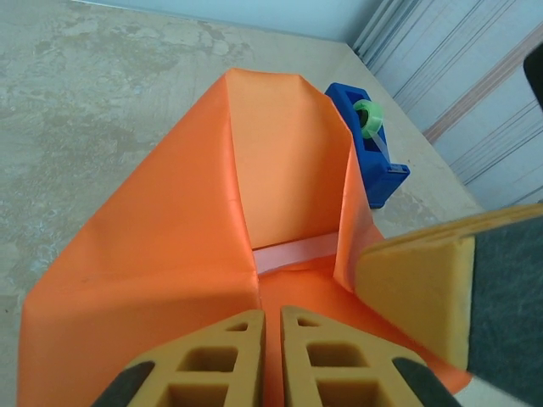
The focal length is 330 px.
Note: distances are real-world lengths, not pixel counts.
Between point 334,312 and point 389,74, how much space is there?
72.9 cm

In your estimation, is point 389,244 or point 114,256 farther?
point 389,244

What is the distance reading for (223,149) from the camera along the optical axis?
0.093 meters

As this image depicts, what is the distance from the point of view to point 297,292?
4.45 inches

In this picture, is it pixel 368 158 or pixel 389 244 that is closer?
pixel 389 244

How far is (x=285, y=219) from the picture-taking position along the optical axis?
0.401 feet

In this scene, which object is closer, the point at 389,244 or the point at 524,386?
the point at 524,386

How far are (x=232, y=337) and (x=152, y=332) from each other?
0.088 feet

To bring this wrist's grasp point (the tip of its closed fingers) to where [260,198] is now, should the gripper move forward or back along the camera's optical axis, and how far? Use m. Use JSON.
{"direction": "forward", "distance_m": 0.022}

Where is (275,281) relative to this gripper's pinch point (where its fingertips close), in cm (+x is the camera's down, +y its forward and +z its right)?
(-0.7, 2.1, 0.2)

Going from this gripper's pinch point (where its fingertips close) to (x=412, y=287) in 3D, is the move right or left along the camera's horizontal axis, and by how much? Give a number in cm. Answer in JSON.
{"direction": "right", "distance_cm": 4.2}

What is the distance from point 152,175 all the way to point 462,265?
0.287ft

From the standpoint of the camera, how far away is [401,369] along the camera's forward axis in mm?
60

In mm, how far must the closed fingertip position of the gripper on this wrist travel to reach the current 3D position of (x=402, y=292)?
41

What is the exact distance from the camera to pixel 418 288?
95mm

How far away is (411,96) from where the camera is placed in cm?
69.0

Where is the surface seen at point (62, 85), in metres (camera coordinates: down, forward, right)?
(-0.113, 0.318, -0.200)

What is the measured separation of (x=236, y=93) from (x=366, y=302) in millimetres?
80

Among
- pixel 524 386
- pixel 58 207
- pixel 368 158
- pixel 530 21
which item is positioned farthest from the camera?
pixel 530 21

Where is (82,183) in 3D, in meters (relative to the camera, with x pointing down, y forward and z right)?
(-0.015, 0.270, -0.153)

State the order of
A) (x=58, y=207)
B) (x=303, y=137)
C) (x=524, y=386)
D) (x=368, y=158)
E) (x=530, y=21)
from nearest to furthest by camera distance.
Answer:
(x=524, y=386)
(x=303, y=137)
(x=58, y=207)
(x=368, y=158)
(x=530, y=21)

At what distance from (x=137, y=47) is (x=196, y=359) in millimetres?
419

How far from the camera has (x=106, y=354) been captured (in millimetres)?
85

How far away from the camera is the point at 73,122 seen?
0.982 feet

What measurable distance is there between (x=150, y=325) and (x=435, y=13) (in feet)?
2.469

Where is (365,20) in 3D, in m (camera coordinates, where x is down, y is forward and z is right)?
(-0.405, 0.735, 0.218)

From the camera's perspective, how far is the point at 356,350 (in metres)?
0.070
